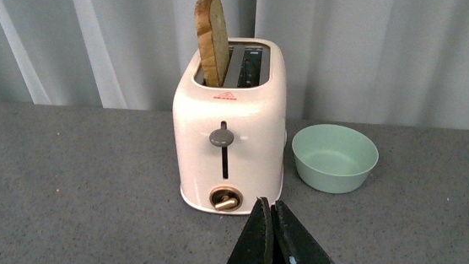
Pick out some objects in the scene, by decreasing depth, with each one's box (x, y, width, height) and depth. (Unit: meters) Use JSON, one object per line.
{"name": "green bowl", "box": [292, 125, 87, 68], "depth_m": 0.533}
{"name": "white toaster", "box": [173, 38, 113, 176], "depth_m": 0.328}

